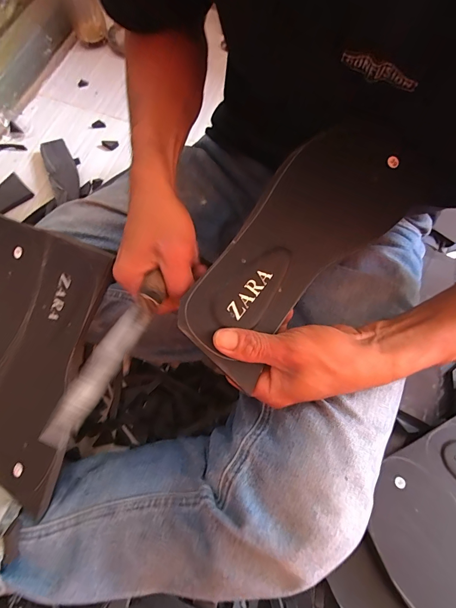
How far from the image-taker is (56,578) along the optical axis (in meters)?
0.294

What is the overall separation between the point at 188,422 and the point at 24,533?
7.50 inches

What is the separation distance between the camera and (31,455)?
0.319 m

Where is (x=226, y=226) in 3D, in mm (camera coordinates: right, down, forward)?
(-2, -95, 403)

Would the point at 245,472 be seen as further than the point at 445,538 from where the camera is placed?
No

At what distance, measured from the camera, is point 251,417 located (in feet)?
0.905

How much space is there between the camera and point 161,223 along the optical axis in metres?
0.254

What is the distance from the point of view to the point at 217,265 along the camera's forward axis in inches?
10.11

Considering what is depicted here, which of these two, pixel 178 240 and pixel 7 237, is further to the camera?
pixel 7 237

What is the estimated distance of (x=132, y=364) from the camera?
0.461 metres

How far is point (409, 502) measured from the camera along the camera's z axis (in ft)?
1.187

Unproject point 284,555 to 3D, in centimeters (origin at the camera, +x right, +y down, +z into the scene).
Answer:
(3.6, 16.3, 21.3)

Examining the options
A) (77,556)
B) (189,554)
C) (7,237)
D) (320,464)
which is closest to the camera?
(320,464)

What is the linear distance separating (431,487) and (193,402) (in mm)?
288

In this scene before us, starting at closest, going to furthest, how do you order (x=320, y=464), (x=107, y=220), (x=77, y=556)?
1. (x=320, y=464)
2. (x=77, y=556)
3. (x=107, y=220)

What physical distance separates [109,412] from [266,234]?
32.9 cm

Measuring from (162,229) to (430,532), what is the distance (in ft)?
1.329

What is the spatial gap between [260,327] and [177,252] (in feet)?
0.284

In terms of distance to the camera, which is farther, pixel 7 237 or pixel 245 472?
pixel 7 237

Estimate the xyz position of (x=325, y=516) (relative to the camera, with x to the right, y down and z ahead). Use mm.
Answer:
(63, 138, 214)

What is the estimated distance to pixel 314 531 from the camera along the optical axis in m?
0.213

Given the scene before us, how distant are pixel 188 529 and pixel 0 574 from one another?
19.9 centimetres

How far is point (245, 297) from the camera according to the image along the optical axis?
255mm
